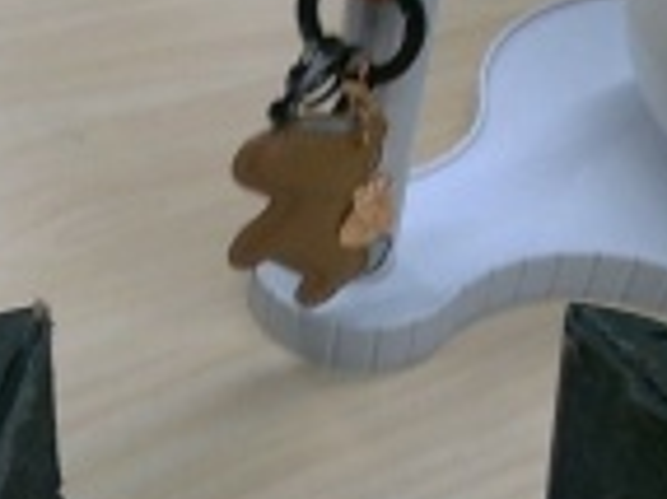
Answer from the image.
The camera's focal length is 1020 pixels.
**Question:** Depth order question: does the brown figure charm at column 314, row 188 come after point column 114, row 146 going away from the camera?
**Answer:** no

